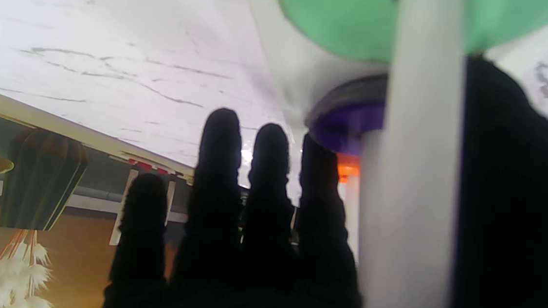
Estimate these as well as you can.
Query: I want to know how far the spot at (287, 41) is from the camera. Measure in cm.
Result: About 13.2 cm.
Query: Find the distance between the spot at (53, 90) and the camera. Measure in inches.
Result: About 8.3 in.
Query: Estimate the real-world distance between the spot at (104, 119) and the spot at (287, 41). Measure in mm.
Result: About 215 mm.
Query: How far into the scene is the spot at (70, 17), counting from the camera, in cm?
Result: About 13.5 cm.
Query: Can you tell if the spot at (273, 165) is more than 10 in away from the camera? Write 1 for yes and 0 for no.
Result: 0
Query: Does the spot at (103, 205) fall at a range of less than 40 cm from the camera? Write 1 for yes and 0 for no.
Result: 0
